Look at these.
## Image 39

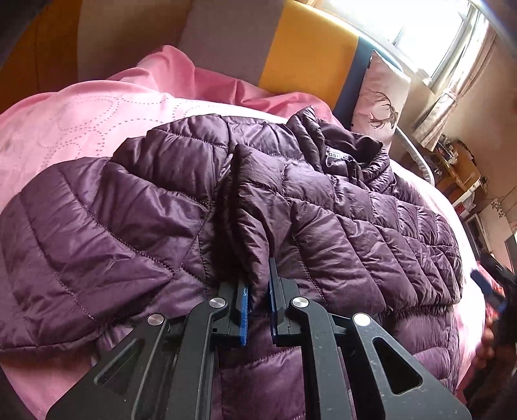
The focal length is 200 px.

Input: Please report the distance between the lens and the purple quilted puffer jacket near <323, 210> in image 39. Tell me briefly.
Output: Looks like 14.1 cm.
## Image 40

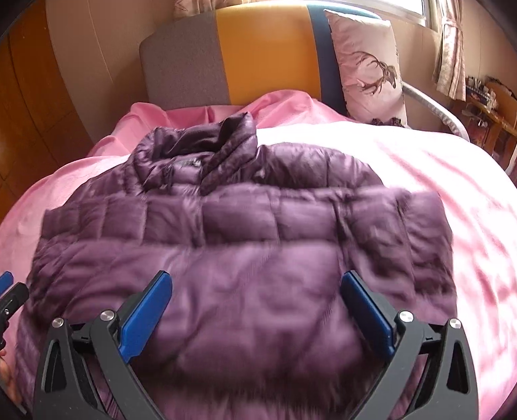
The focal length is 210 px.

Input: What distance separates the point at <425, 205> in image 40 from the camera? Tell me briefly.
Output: Close to 13.0 cm.
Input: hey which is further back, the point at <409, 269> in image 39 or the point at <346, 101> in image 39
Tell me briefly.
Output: the point at <346, 101> in image 39
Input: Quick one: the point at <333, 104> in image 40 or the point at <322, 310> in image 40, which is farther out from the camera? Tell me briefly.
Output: the point at <333, 104> in image 40
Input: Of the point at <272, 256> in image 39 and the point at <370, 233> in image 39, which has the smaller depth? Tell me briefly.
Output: Should be the point at <272, 256> in image 39.
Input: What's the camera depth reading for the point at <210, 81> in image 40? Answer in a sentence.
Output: I'd say 71.2 cm.
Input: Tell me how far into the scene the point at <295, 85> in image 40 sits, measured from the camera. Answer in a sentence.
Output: It's roughly 72.5 cm from the lens.
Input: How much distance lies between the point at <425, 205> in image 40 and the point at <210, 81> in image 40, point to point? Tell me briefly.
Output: ~85.2 cm
